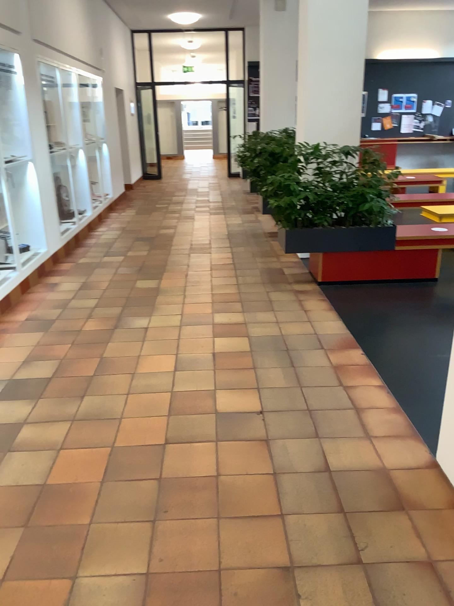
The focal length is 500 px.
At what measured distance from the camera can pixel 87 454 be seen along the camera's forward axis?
2395mm

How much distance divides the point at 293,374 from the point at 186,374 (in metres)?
0.65

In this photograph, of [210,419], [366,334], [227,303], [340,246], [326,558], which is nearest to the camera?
[326,558]

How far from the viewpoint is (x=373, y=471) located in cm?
222

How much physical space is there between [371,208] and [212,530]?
3242mm

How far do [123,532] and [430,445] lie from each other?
1450 millimetres

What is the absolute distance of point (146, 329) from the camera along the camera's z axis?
380 centimetres

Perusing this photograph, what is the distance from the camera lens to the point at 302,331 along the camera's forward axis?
3.68m

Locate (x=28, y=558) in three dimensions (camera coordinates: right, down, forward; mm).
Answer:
(-719, 954, 1829)

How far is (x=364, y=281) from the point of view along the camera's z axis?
4.71 meters

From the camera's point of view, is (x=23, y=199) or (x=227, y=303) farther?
(x=23, y=199)

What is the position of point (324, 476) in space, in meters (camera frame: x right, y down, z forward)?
(0.43, 0.79, 2.20)

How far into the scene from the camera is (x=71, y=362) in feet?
10.9

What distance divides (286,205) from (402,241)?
1.15 metres

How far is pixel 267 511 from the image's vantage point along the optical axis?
2.01 metres

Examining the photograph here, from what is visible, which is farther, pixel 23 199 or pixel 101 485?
pixel 23 199

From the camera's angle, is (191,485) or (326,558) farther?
(191,485)

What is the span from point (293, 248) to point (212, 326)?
1.26m

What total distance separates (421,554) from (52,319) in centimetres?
316

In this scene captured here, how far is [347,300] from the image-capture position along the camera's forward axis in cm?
429

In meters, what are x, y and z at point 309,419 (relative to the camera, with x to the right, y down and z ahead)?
(0.44, 0.64, 2.62)

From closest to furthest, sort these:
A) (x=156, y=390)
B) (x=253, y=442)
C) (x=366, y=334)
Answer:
(x=253, y=442) < (x=156, y=390) < (x=366, y=334)

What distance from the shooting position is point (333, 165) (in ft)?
15.0
